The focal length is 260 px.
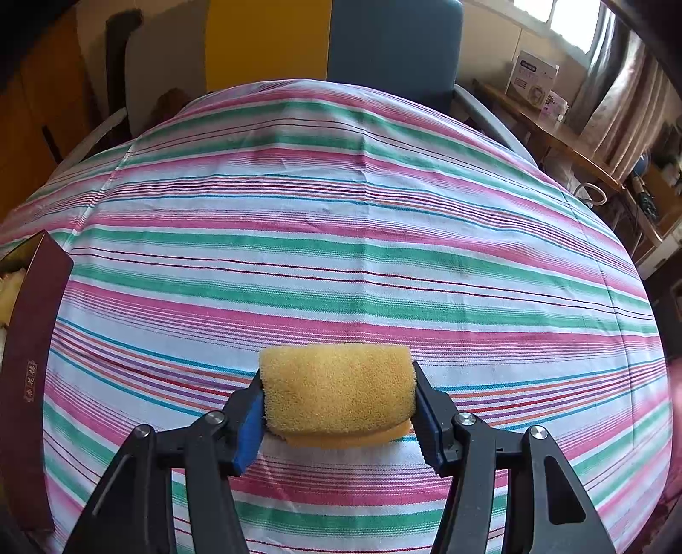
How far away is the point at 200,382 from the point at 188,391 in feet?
0.035

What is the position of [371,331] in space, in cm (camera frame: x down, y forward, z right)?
(2.1, 16.1, 2.0)

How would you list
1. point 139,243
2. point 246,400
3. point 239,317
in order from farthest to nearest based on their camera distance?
point 139,243 → point 239,317 → point 246,400

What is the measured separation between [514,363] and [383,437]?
11.6 centimetres

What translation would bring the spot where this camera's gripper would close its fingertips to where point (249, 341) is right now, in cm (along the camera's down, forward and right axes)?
(-1.0, 2.3, -5.5)

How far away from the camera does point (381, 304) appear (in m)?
0.171

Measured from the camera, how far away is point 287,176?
227mm

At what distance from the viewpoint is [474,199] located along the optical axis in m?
0.235

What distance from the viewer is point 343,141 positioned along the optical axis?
23.9 centimetres

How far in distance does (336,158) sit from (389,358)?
0.215 metres

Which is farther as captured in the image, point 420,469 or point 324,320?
point 324,320

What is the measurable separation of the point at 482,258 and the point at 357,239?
0.355 feet

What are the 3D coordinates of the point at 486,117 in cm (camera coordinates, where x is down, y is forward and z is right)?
(-41.7, 42.7, 34.1)

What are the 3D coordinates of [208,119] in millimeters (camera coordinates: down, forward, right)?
(-222, 239, -162)

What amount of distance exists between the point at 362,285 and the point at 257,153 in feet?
0.613

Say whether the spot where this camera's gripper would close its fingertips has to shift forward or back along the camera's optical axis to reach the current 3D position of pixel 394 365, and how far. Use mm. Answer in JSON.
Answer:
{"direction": "back", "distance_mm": 28}

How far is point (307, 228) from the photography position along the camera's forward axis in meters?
0.197

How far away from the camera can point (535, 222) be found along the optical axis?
0.763 feet

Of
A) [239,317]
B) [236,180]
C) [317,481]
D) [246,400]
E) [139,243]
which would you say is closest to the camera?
[246,400]

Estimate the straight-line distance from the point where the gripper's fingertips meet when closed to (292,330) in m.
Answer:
0.044

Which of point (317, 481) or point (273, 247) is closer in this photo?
point (317, 481)

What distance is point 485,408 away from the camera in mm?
139

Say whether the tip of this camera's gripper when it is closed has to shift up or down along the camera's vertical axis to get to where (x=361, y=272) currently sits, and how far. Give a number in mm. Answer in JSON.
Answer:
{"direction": "up", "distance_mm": 54}

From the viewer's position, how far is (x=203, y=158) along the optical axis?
23.8 centimetres

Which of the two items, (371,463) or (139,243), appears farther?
(139,243)

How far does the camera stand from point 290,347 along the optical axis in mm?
107

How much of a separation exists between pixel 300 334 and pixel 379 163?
0.193 metres
